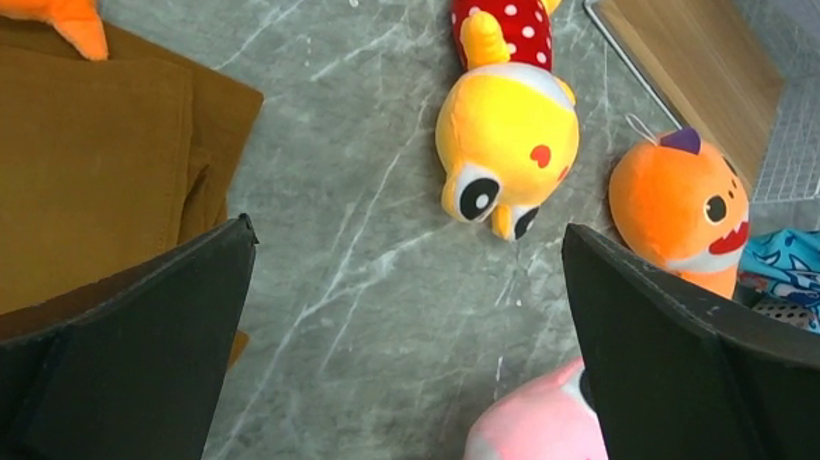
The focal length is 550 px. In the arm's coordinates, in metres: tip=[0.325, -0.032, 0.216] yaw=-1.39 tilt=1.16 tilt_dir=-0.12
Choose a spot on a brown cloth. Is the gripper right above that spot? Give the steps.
Brown cloth: at (111, 157)
Where the gripper would land: (227, 251)
Error right in the image ~ -0.067 m
Error up in the image ~ 0.036 m
Image right, in the arm's axes = (cos(yaw), sin(yaw)) = (cos(-1.39), sin(-1.39)) = (0.180, -0.984)
Image up, in the arm's axes = (-sin(yaw), cos(yaw)) = (0.984, 0.180)
Move = error right * image right + error up * image up = -0.067 * (0.180, -0.984) + 0.036 * (0.984, 0.180) = (0.023, 0.072) m
New position = tip + move = (0.325, -0.032) + (0.023, 0.072) = (0.348, 0.040) m
Length of the move = sqrt(0.023**2 + 0.072**2) = 0.076 m
Lined up (within 0.02 m)? 0.076 >= 0.02, so no
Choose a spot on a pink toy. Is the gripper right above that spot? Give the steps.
Pink toy: at (535, 449)
Where the gripper would land: (227, 251)
Error right in the image ~ 0.146 m
Error up in the image ~ -0.105 m
Image right, in the arm's axes = (cos(yaw), sin(yaw)) = (cos(-1.39), sin(-1.39)) = (0.180, -0.984)
Image up, in the arm's axes = (-sin(yaw), cos(yaw)) = (0.984, 0.180)
Move = error right * image right + error up * image up = 0.146 * (0.180, -0.984) + (-0.105) * (0.984, 0.180) = (-0.077, -0.163) m
New position = tip + move = (0.325, -0.032) + (-0.077, -0.163) = (0.248, -0.195) m
Length of the move = sqrt((-0.077)**2 + (-0.163)**2) = 0.180 m
Lined up (within 0.02 m)? 0.180 >= 0.02, so no
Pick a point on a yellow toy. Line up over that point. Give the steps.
Yellow toy: at (507, 119)
Where the gripper would land: (227, 251)
Error right in the image ~ 0.138 m
Error up in the image ~ 0.081 m
Image right, in the arm's axes = (cos(yaw), sin(yaw)) = (cos(-1.39), sin(-1.39)) = (0.180, -0.984)
Image up, in the arm's axes = (-sin(yaw), cos(yaw)) = (0.984, 0.180)
Move = error right * image right + error up * image up = 0.138 * (0.180, -0.984) + 0.081 * (0.984, 0.180) = (0.105, -0.121) m
New position = tip + move = (0.325, -0.032) + (0.105, -0.121) = (0.430, -0.153) m
Length of the move = sqrt(0.105**2 + (-0.121)**2) = 0.160 m
Lined up before the move (within 0.02 m)? 0.160 >= 0.02, so no
